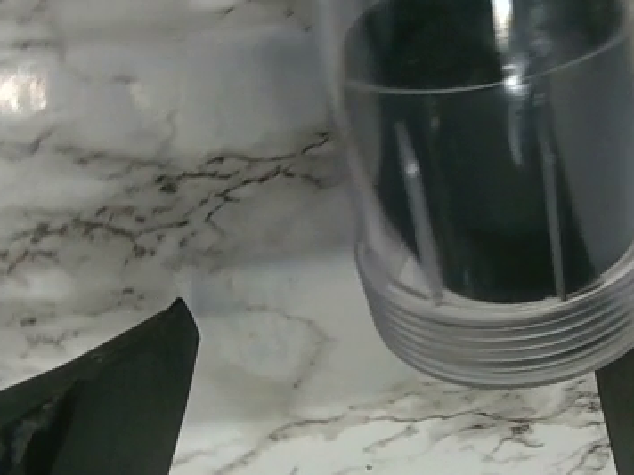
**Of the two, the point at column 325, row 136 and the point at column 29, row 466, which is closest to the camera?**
The point at column 29, row 466.

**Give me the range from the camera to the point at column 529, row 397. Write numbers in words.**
Eight inches.

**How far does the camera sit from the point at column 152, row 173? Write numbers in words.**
Six inches.

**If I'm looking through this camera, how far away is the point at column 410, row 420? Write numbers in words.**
Eight inches.

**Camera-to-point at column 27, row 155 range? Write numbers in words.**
Six inches.

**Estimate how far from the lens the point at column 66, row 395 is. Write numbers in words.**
Four inches.

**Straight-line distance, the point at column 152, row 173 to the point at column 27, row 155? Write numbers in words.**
One inch.

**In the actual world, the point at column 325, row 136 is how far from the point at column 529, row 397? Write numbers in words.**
Four inches.

